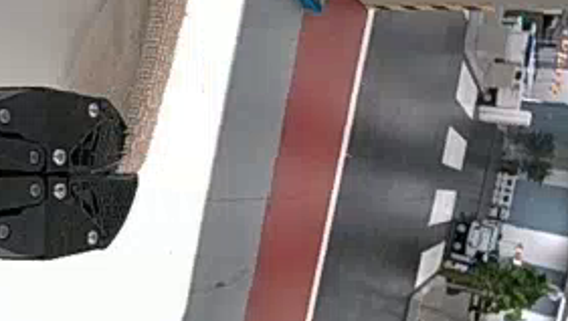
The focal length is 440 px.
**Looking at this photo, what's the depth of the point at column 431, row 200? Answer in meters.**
6.190 meters

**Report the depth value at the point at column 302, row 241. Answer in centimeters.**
279.8 centimeters

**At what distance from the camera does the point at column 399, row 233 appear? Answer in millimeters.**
4937 millimeters

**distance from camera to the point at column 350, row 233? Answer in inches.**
140.9 inches

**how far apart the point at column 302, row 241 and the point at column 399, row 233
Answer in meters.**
2.464 meters

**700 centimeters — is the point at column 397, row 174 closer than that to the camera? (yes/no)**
yes

